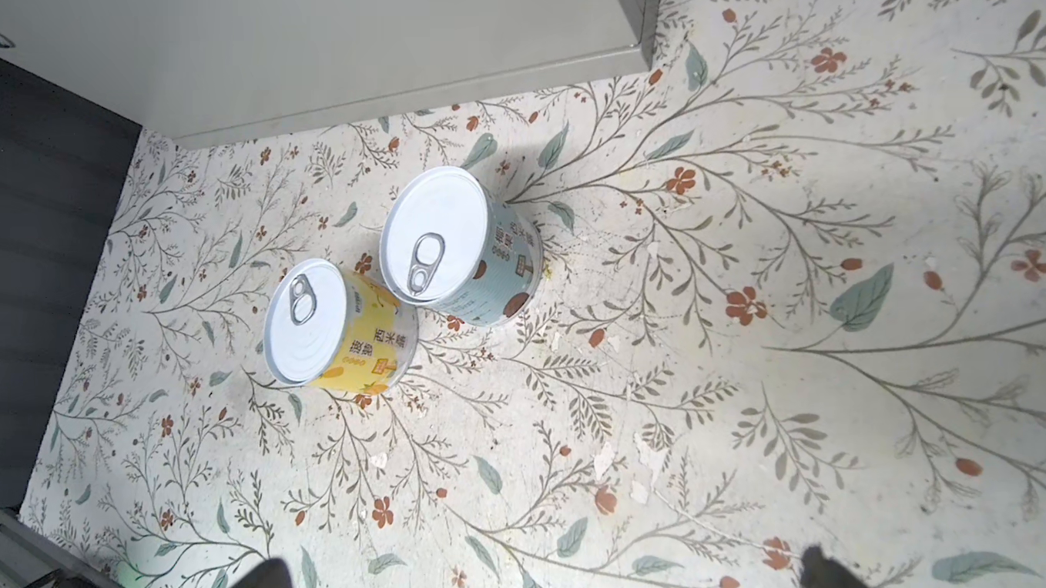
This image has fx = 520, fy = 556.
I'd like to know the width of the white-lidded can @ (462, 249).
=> 9.4 cm.
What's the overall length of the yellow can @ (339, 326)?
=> 9.7 cm.
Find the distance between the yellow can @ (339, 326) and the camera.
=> 30.3 cm.
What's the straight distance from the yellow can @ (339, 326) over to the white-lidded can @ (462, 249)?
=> 9.1 cm.
